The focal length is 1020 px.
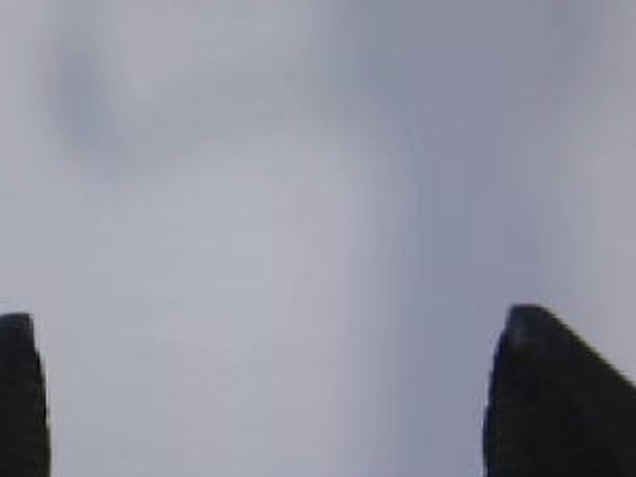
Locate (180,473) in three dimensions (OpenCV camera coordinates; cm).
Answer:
(-4.1, 6.9, 31.4)

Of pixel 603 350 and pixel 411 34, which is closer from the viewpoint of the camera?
pixel 411 34

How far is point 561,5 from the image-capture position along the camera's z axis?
27.7 centimetres

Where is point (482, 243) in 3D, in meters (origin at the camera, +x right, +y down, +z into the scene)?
(0.047, 0.001, 0.296)

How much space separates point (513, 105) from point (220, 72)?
0.08 metres

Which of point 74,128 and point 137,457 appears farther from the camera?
point 137,457

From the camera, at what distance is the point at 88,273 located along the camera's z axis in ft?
0.97

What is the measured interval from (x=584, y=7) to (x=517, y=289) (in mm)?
82

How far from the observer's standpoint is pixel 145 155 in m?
0.29

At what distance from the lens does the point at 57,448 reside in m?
0.31

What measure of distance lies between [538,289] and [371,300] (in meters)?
0.05

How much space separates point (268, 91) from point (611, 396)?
19.6 centimetres

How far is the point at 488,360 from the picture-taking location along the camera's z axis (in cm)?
30.6

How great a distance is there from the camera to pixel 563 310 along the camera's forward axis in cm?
30.2

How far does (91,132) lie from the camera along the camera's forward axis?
28.4 centimetres

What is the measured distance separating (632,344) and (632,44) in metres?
0.09

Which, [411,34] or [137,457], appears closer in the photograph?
[411,34]

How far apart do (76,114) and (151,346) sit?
71 millimetres

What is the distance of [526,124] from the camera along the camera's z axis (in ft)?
0.94

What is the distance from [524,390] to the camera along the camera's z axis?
0.355 feet

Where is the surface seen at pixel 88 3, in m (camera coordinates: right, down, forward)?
(-0.063, -0.064, 0.274)
